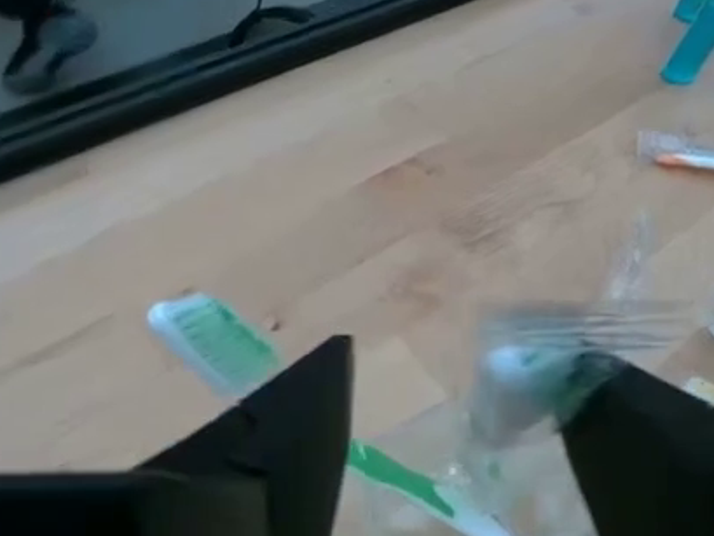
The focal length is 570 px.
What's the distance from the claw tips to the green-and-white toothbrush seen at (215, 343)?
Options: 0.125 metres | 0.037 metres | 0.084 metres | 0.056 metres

0.056 metres

